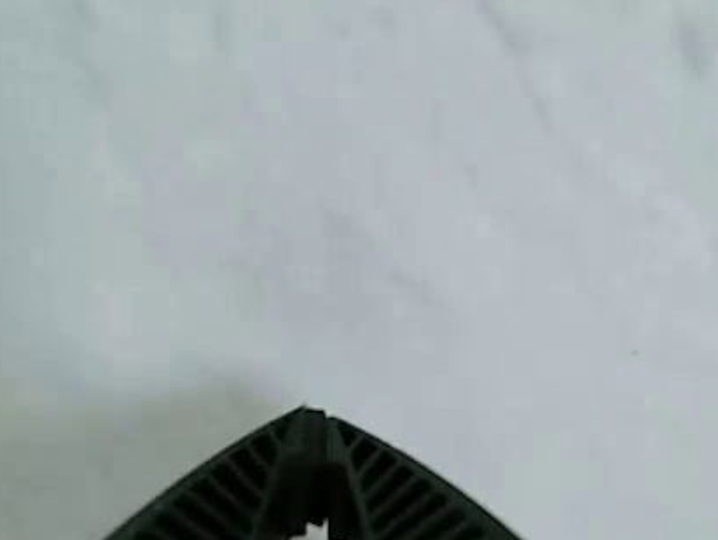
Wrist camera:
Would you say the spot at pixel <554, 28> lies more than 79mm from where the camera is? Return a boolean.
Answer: true
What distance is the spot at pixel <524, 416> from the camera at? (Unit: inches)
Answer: About 5.4in from the camera.
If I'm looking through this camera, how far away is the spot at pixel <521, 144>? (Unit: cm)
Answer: Approximately 14.6cm.
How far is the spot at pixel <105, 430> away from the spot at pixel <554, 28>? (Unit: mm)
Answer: Best guess: 110mm.
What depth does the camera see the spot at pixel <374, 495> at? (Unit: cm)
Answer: I'd say 10.6cm.
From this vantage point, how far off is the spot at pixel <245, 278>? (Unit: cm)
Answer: The spot at pixel <245, 278> sits about 14.4cm away.
